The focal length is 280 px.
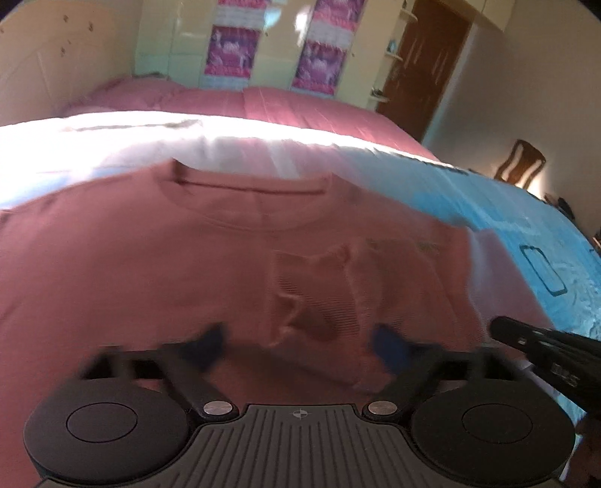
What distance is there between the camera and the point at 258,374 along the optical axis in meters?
0.16

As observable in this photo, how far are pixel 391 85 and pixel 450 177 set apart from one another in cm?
282.2

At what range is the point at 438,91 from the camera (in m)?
2.66

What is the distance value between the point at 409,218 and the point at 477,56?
11.548 feet

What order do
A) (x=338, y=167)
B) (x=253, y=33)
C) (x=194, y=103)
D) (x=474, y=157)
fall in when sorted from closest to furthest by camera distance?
(x=338, y=167)
(x=194, y=103)
(x=253, y=33)
(x=474, y=157)

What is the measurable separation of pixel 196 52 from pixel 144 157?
87.21 inches

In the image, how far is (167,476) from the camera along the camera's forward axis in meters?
0.04

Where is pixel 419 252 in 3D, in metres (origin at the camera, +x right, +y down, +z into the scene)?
(0.122, -0.012, 0.269)

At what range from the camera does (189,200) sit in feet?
0.77

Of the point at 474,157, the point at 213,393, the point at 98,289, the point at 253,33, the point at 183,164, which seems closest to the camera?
the point at 213,393

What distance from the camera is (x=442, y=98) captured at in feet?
8.95

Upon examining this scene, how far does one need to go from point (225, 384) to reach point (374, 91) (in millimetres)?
3114

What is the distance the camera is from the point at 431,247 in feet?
0.95

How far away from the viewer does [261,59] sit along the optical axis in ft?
6.11

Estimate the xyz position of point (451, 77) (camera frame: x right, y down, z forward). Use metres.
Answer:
(1.841, -2.278, 2.502)

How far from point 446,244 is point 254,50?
7.665ft

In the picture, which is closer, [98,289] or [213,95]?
[98,289]

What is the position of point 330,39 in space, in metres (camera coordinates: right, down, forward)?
(0.259, -1.911, 1.820)

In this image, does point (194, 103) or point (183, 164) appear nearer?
point (183, 164)

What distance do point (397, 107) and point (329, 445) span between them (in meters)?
3.48

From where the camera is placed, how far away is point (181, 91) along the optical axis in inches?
54.25

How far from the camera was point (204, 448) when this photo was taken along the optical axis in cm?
4.8
